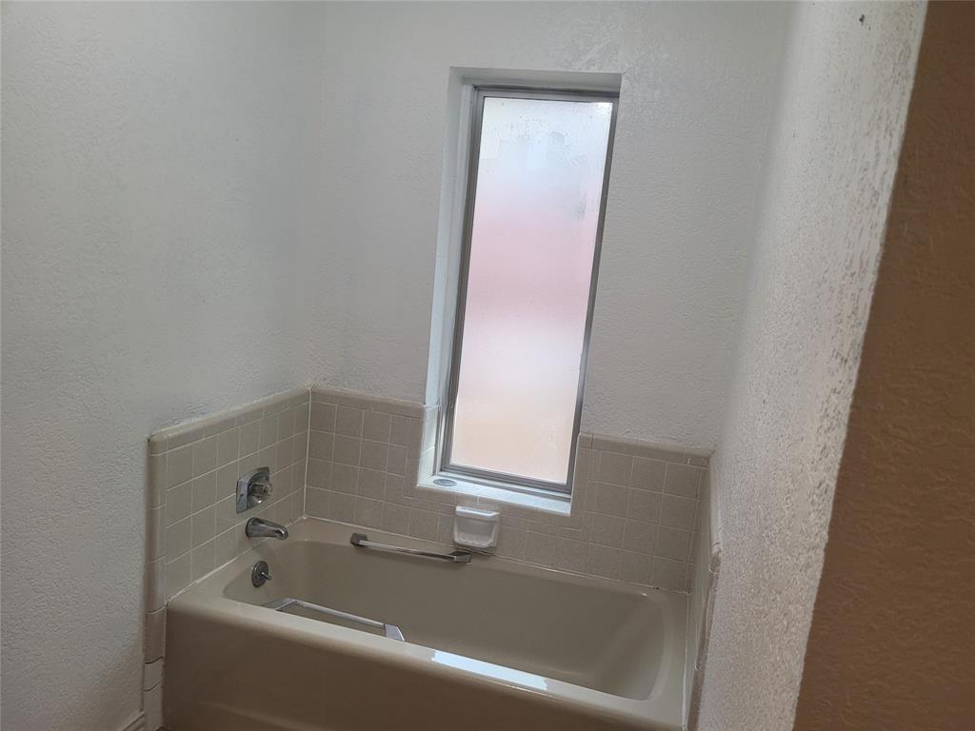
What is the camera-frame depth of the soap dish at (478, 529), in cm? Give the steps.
Edges: (452, 529), (498, 529)
True size across the line of sight ≈ 16.5 cm
Size in the image = 498 - 452 = 46 px
Focal length ≈ 730 px
Depth = focal length · true size / size in the image = 730 · 16.5 / 46 = 261.8 cm
